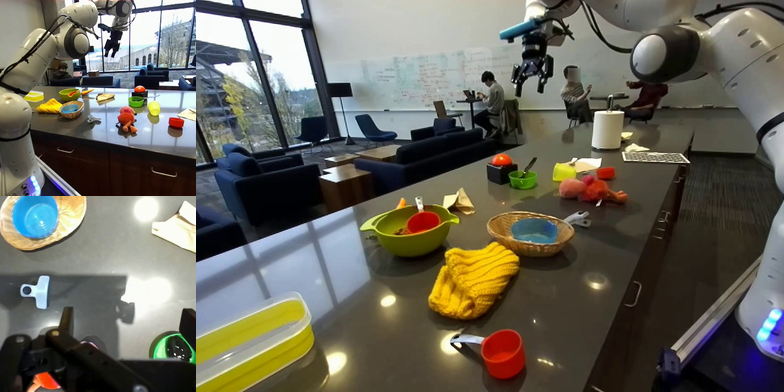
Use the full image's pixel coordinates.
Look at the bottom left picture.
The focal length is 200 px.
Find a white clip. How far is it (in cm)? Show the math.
Pixel: (40, 291)
Opposite edges: (20, 290), (48, 292)
Size in pixels = √((48 − 20)² + (292 − 290)²) = 28 px
True size ≈ 7.0 cm
Distance from the camera = focal length × true size ÷ size in pixels = 200 × 7.0 ÷ 28 = 50.0 cm
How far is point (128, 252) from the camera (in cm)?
52.1
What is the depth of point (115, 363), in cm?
8.5
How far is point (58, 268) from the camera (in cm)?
54.3
